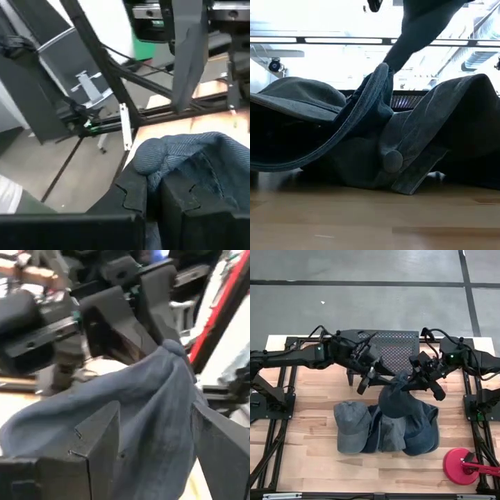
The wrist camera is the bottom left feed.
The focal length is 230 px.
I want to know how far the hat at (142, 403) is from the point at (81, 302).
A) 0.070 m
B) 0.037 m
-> A)
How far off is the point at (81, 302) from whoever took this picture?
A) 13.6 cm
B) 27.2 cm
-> A)
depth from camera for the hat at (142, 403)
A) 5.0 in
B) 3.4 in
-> A)
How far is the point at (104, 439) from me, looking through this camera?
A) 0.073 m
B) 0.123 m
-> A)
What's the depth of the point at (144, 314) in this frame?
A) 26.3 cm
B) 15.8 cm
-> B)
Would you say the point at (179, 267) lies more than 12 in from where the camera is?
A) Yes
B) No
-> B)
